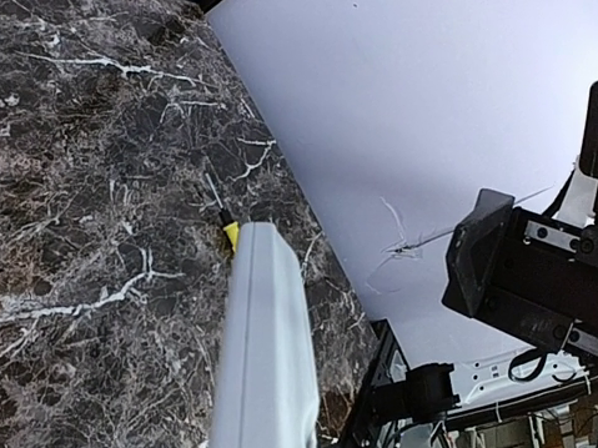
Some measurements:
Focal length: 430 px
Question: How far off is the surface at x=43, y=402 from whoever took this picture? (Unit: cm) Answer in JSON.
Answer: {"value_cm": 24.8}

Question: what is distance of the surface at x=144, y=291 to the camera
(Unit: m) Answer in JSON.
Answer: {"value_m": 0.371}

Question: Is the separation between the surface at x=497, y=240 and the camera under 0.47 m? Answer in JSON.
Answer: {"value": true}

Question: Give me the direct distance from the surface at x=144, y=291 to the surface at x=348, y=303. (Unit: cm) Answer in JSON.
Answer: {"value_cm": 42.4}

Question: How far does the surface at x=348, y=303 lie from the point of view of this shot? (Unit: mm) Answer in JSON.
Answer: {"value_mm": 721}

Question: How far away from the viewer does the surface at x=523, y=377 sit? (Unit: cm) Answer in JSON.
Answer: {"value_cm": 50.5}

